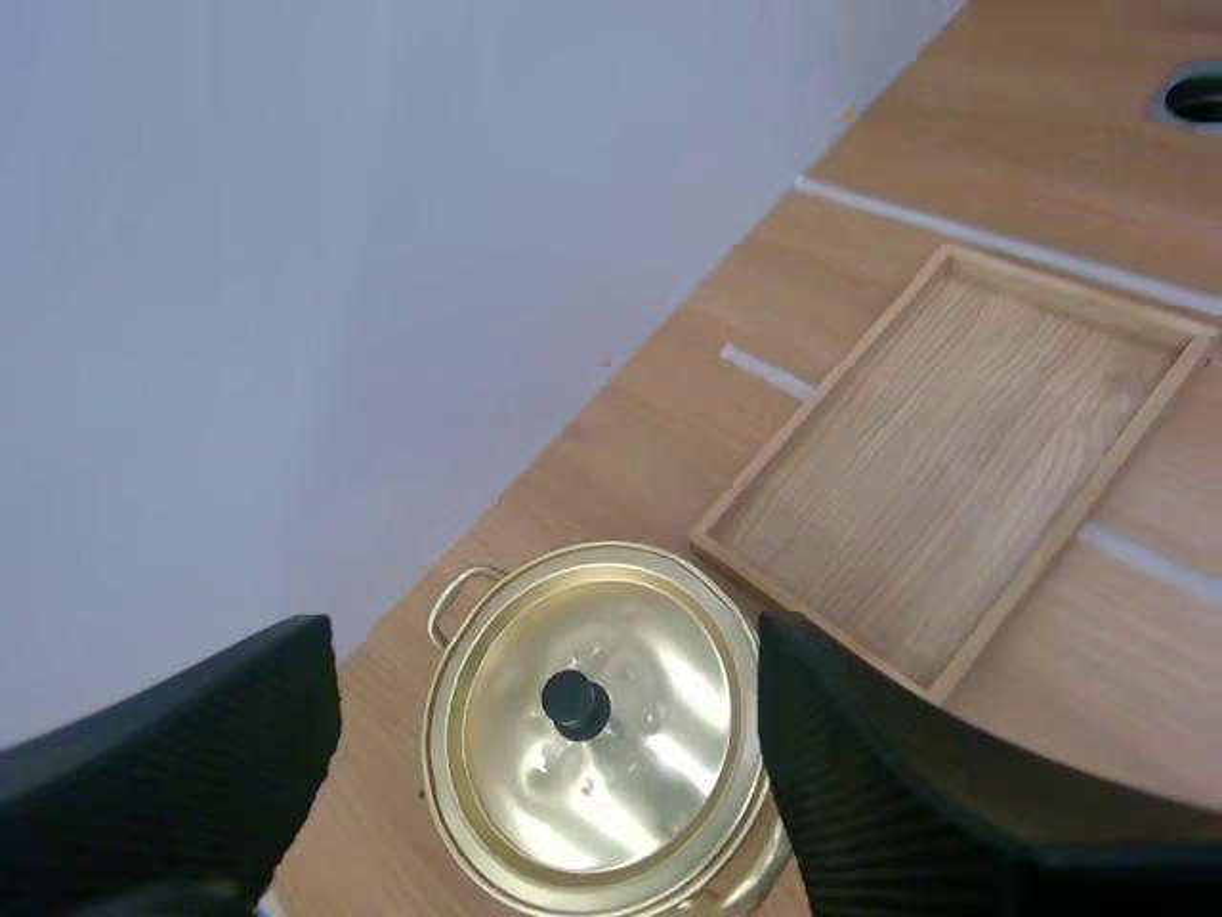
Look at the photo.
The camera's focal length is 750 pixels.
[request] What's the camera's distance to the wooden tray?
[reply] It's about 42.3 centimetres away.
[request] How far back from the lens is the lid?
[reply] 33.5 centimetres from the camera.
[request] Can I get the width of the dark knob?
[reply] It measures about 3.2 centimetres.
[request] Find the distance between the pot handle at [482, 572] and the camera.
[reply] I'd say 39.8 centimetres.
